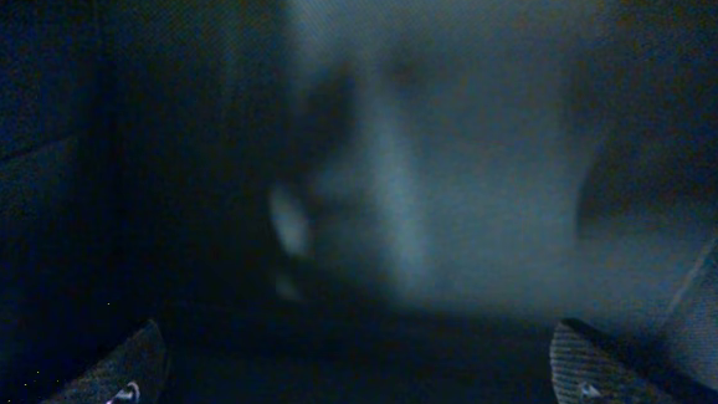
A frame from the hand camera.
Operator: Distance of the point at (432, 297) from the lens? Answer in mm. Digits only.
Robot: 135
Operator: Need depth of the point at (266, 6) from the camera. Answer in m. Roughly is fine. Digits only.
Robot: 0.10
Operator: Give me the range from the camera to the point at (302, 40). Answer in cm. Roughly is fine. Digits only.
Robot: 10
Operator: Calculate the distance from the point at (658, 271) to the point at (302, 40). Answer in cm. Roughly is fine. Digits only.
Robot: 13
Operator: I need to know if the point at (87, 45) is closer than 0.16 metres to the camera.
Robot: Yes.
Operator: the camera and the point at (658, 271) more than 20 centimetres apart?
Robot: No.
